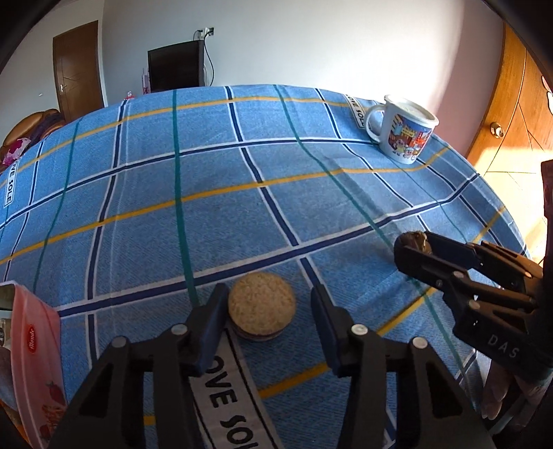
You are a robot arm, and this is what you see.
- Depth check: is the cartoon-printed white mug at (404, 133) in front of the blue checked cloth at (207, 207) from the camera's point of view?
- no
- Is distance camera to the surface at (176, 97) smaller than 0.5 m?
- yes
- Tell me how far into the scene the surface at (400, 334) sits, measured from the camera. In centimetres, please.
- 11.3 cm
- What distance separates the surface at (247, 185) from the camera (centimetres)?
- 19.2 cm
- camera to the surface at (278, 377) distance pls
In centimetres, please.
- 9.6 cm
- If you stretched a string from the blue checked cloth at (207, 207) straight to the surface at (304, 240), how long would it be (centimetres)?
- 8.2 cm
